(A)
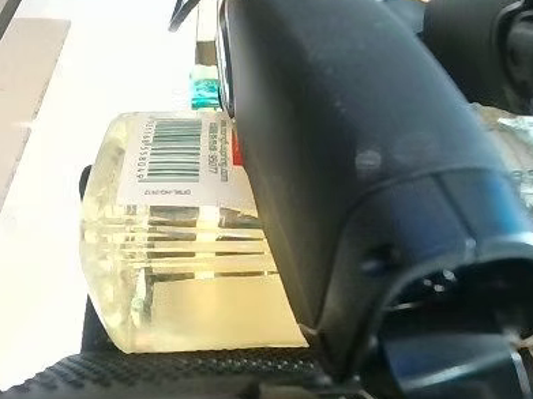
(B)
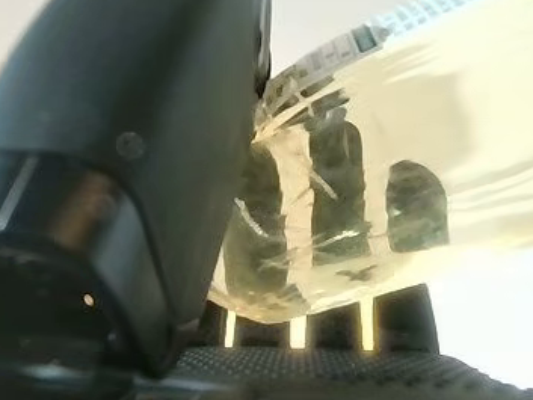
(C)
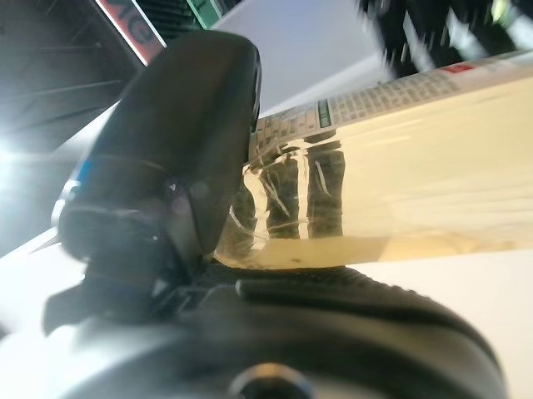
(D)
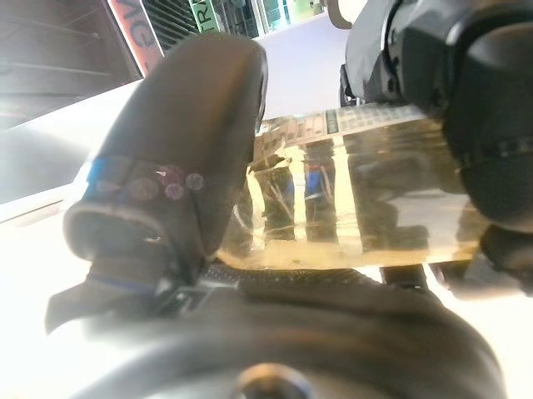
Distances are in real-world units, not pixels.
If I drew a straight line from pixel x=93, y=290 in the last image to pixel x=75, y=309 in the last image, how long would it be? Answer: About 0.2 inches
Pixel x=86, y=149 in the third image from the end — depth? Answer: About 1.9 inches
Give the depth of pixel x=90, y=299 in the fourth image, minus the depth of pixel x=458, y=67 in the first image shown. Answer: -2.5 inches
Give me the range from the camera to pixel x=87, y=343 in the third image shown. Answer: About 2.0 inches
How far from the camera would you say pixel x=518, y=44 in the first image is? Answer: About 3.9 inches
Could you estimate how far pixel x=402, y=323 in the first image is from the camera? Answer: About 2.2 inches
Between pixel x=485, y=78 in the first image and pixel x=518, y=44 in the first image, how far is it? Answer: About 0.5 inches
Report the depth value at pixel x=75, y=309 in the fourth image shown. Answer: About 2.1 inches
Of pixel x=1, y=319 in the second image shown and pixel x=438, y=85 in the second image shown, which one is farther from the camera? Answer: Pixel x=438, y=85 in the second image shown
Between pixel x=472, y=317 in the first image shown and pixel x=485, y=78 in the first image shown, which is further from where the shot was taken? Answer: Pixel x=485, y=78 in the first image shown
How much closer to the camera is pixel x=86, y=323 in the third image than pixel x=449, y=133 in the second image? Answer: 1.3 inches
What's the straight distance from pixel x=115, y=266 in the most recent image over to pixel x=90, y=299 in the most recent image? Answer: About 0.3 inches
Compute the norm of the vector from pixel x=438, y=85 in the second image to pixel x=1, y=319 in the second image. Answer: About 3.1 inches
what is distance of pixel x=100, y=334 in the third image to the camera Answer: About 2.0 inches
